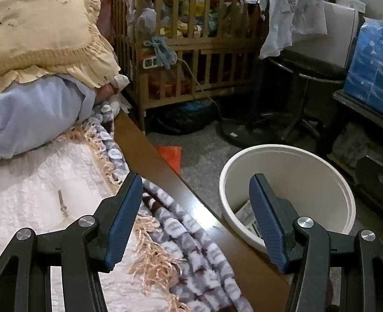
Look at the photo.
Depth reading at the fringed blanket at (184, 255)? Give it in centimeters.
26.4 cm
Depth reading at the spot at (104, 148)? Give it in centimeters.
41.4 cm
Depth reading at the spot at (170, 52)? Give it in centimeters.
96.1 cm
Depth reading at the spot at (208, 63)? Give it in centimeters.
114.6 cm
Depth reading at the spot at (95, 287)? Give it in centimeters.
5.8 cm
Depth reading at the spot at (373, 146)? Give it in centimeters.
78.7 cm
